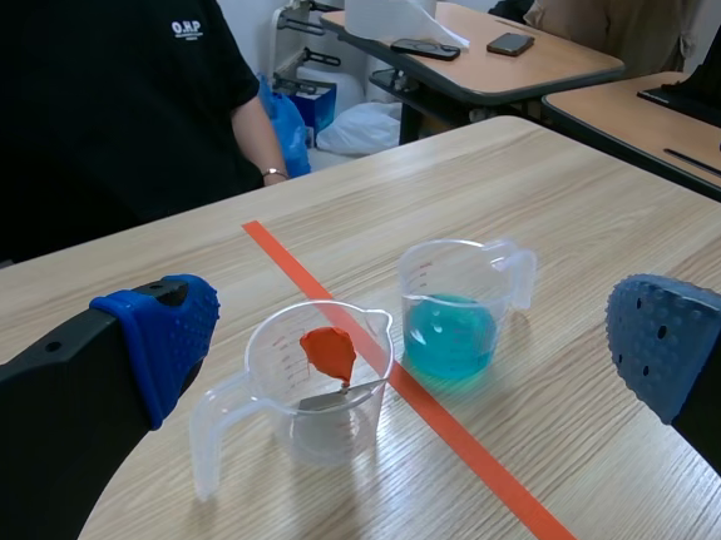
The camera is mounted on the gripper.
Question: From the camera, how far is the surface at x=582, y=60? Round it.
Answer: Around 45 in.

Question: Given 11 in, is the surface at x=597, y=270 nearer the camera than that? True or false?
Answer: False.

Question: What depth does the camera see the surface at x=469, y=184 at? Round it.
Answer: Around 26 in.

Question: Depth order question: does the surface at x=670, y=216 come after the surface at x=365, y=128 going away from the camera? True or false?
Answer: False.

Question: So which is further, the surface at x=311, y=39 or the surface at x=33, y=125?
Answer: The surface at x=311, y=39.

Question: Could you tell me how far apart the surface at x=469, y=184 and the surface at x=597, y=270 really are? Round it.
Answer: Around 8 in.

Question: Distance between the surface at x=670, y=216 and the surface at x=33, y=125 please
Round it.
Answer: Around 32 in.

